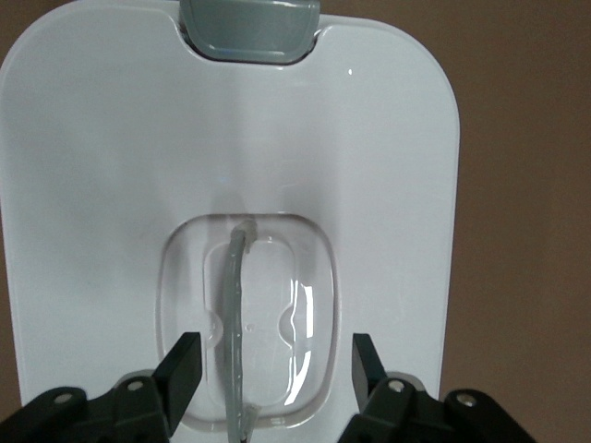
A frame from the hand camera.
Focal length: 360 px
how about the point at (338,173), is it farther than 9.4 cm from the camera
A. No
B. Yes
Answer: B. Yes
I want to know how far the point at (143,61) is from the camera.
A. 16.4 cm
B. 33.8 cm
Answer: A. 16.4 cm
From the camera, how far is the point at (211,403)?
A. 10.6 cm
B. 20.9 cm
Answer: B. 20.9 cm
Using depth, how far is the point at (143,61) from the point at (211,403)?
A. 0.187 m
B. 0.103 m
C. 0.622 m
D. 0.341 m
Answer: A. 0.187 m
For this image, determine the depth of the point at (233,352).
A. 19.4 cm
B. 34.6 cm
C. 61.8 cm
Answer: A. 19.4 cm
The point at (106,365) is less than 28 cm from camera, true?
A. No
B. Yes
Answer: B. Yes
